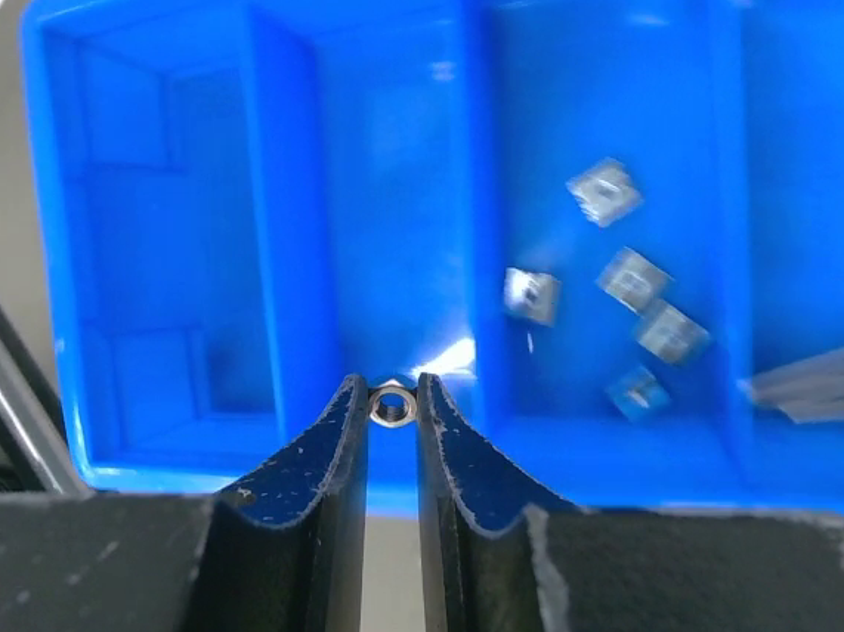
Since the small square nut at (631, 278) won't move, the blue tray at (302, 149) must go to the right in the image to meet it.
For the small square nut versus the blue tray at (302, 149) in the camera frame, the vertical direction is down.
